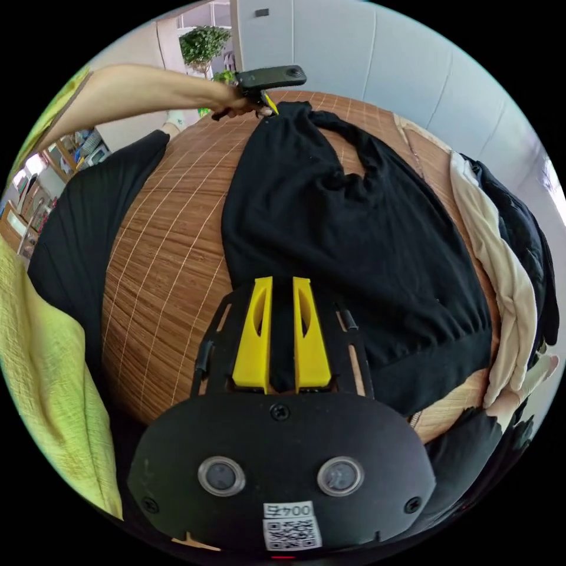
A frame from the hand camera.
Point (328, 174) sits 0.284 meters from the camera.
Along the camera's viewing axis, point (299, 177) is 0.286 meters out.
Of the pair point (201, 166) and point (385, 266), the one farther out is point (201, 166).
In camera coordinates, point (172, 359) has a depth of 0.207 meters.
